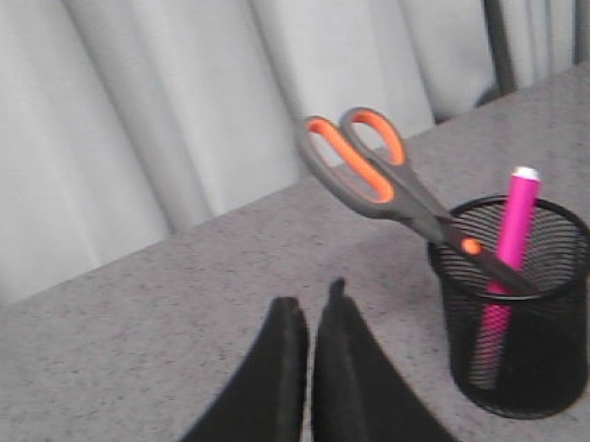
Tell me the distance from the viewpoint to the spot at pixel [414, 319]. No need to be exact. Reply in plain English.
The spot at pixel [414, 319] has a depth from the camera of 48 centimetres.
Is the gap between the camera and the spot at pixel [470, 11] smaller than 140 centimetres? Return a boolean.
True
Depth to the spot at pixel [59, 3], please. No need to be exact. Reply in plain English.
The depth of the spot at pixel [59, 3] is 48 centimetres.
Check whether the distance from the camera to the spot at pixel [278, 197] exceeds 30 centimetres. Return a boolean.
True
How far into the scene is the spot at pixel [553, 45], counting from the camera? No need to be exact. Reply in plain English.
The camera sees the spot at pixel [553, 45] at a depth of 73 centimetres.
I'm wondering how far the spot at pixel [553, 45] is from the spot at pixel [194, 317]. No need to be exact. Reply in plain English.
The 3D distance between the spot at pixel [194, 317] and the spot at pixel [553, 45] comes to 49 centimetres.
